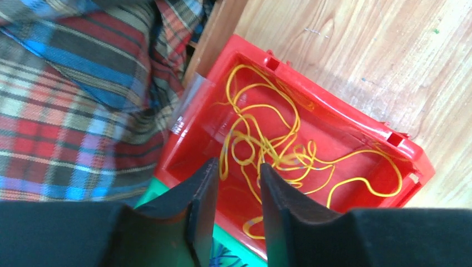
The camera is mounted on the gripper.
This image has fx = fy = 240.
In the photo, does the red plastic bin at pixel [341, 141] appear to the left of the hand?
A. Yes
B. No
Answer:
B
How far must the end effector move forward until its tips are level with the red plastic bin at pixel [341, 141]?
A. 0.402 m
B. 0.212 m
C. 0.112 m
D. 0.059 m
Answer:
D
